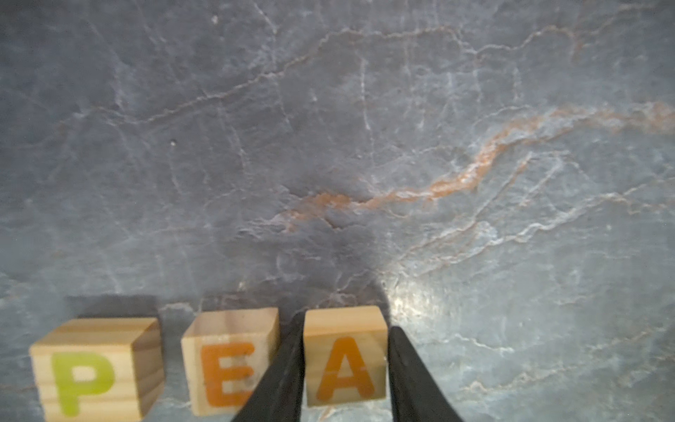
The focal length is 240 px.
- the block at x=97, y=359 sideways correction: Left by 7.9 centimeters.
